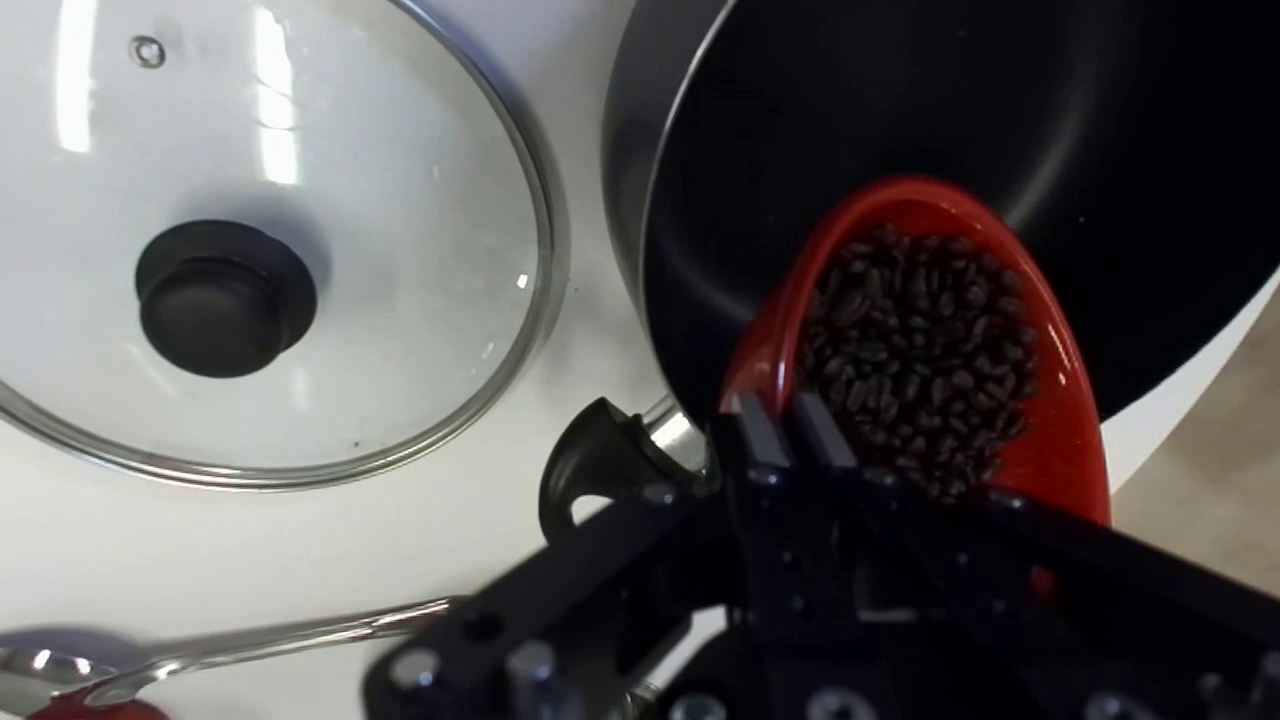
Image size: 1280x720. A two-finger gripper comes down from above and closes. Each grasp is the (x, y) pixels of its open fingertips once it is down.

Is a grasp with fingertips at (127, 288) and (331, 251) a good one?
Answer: Yes

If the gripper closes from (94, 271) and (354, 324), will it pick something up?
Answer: Yes

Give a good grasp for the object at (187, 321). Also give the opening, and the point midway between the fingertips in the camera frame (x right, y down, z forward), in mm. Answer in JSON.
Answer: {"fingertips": [[111, 234], [345, 317]], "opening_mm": 80, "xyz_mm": [-150, -30, 273]}

